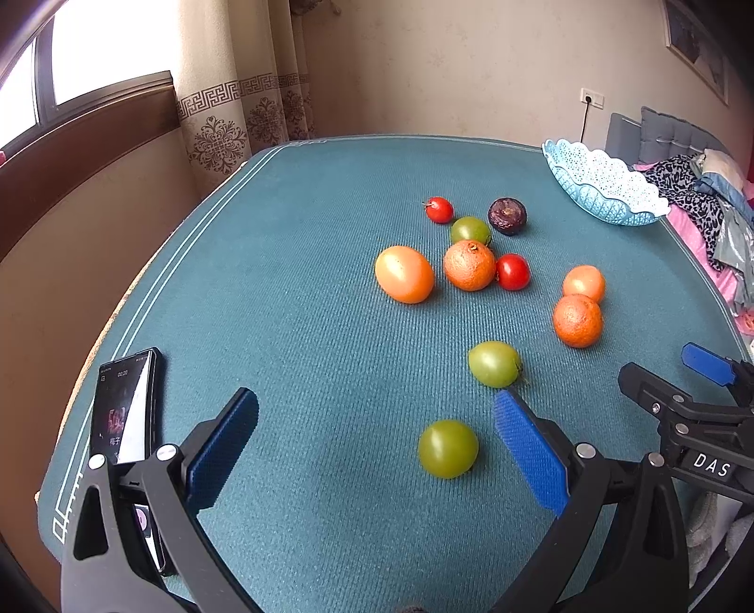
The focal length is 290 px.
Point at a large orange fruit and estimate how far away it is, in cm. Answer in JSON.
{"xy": [467, 262], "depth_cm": 19.7}
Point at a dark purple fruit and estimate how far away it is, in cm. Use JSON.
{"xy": [506, 216], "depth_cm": 25.6}
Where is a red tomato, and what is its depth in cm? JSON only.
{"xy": [514, 273], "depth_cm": 20.0}
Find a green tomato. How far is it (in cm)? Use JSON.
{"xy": [448, 445], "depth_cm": 12.0}
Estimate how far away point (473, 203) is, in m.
0.306
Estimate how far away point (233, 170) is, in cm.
57.0
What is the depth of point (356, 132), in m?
1.315
